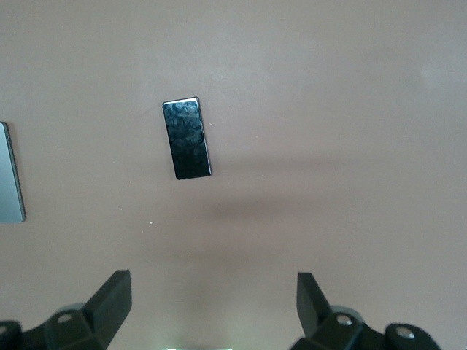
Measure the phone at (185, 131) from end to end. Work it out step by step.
Physical size ≈ 15.6 cm
Edge pixels: (180, 100), (193, 177)
Size in the image = √((193 − 180)² + (177 − 100)²) = 78 px
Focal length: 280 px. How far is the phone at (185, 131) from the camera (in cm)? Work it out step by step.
Distance = focal length × physical size / size in the image = 280 × 15.6 / 78 = 56.0 cm
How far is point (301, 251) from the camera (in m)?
0.626
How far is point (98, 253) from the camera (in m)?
0.624
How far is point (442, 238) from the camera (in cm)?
62.2
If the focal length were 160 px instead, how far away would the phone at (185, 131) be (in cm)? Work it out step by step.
Distance = focal length × physical size / size in the image = 160 × 15.6 / 78 = 32.0 cm
